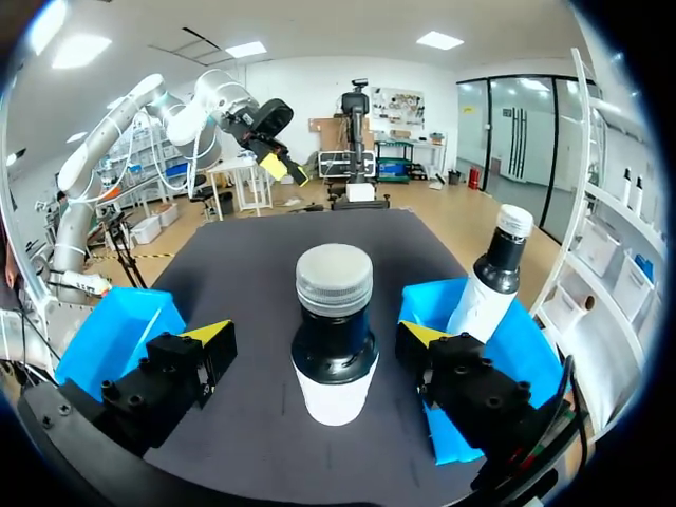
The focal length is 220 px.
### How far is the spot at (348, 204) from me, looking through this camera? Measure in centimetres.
243.5 centimetres

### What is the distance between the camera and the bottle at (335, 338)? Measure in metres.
0.115 metres

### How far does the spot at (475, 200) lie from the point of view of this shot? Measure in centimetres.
296.3 centimetres

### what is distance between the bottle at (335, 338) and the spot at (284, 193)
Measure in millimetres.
3398 millimetres

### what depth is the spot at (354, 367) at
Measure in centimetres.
12.5 centimetres

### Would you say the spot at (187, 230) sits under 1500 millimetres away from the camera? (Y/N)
N

